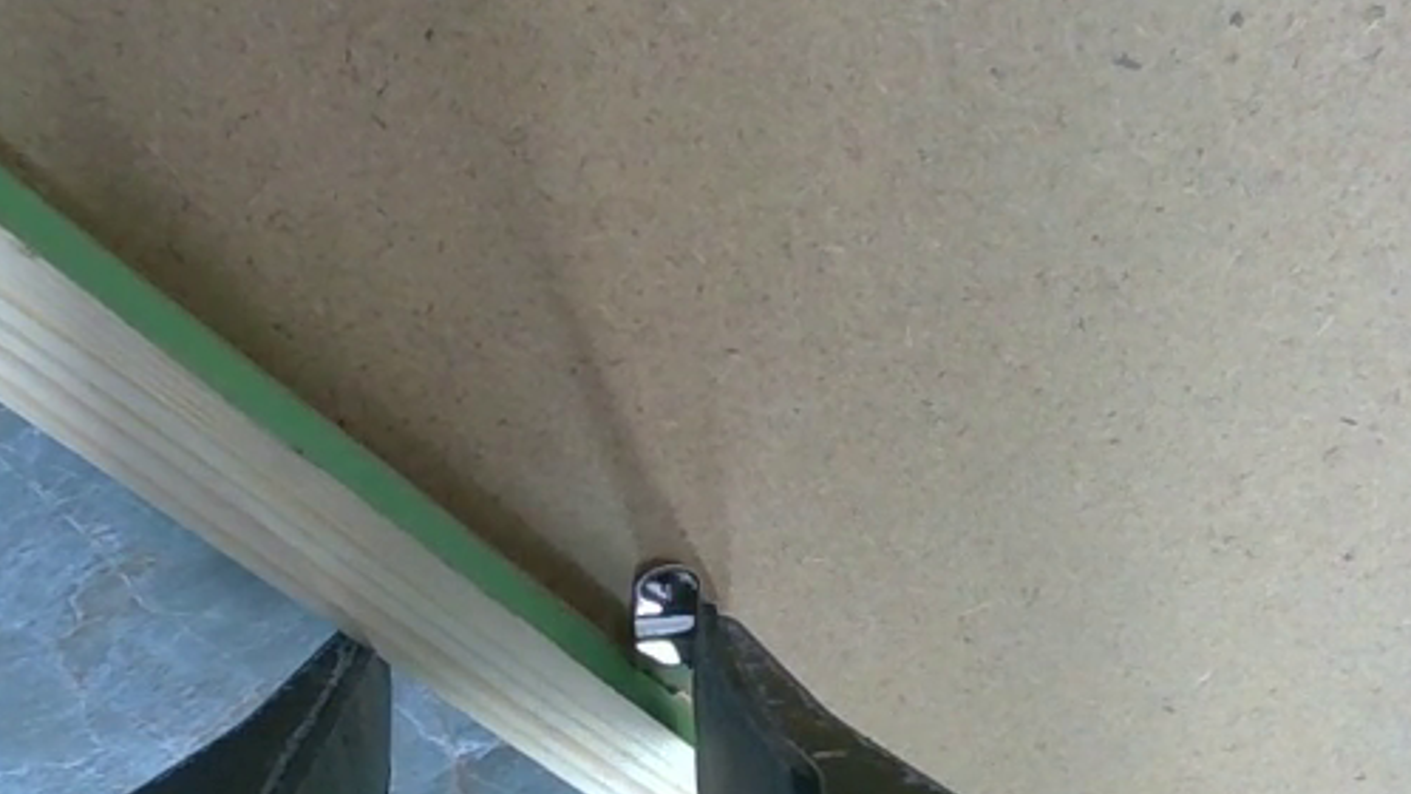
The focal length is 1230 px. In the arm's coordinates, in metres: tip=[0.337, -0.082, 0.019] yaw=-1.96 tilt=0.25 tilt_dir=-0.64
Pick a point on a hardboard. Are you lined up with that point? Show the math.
Hardboard: at (1004, 222)
Where the gripper would land: (544, 641)
Offset right in the image ≈ 0.045 m
Offset up in the image ≈ 0.054 m
Image right, in the arm's axes = (cos(yaw), sin(yaw)) = (cos(-1.96), sin(-1.96)) = (-0.379, -0.925)
Image up, in the arm's axes = (-sin(yaw), cos(yaw)) = (0.925, -0.379)
Move = offset right × image right + offset up × image up = 0.045 × (-0.379, -0.925) + 0.054 × (0.925, -0.379) = (0.033, -0.062) m
New position = tip + move = (0.337, -0.082) + (0.033, -0.062) = (0.370, -0.144) m
Length of the move = √(0.033² + (-0.062)²) = 0.070 m
Lined up (within 0.02 m)? 0.070 ≥ 0.02, so no
